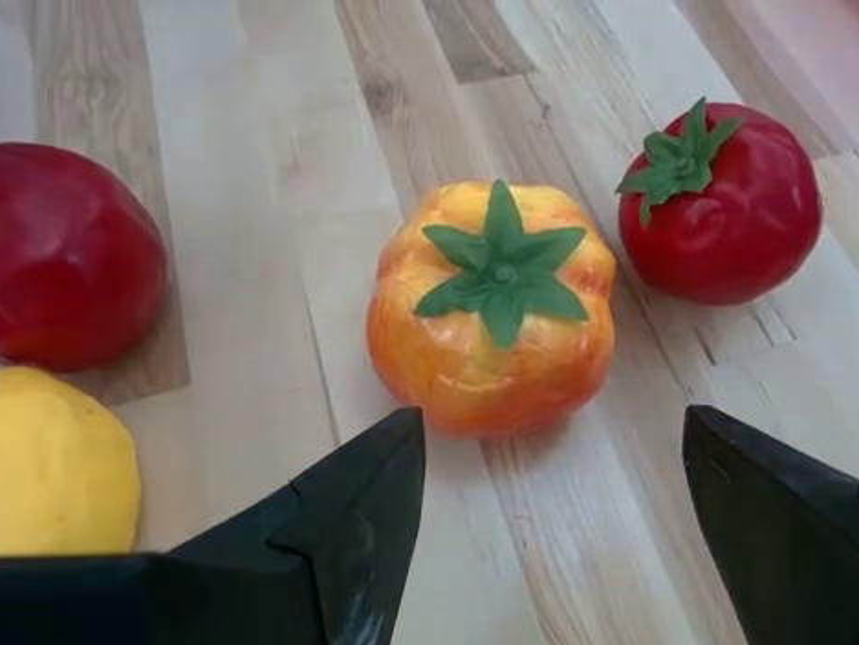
1. If a robot asked for the item further right, in the camera's view, chose wrongly, which did it take, the red fruit seen at (722, 182) or the yellow lemon?
The yellow lemon.
2. Which way could the yellow lemon slide in the image and risk hitting the red fruit seen at (722, 182), right or left?
Right.
